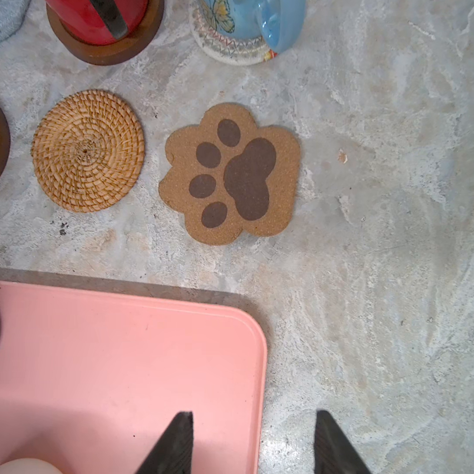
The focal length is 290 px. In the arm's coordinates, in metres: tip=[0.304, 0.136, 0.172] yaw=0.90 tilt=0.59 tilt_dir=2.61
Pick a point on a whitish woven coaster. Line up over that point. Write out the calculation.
Whitish woven coaster: at (230, 54)
Spot straight below the gripper: (260, 349)
Error right in the image ~ -0.024 m
Error up in the image ~ 0.243 m
Image right, in the arm's axes = (cos(yaw), sin(yaw)) = (cos(0.90), sin(0.90)) = (0.622, 0.783)
Image up, in the arm's axes = (-sin(yaw), cos(yaw)) = (-0.783, 0.622)
Move = error right * image right + error up * image up = -0.024 * (0.622, 0.783) + 0.243 * (-0.783, 0.622) = (-0.205, 0.132) m
Goal = tip + move = (0.304, 0.136) + (-0.205, 0.132) = (0.099, 0.268) m
Length of the move = sqrt((-0.205)**2 + 0.132**2) = 0.244 m
Already lined up (within 0.02 m)? 0.244 >= 0.02, so no
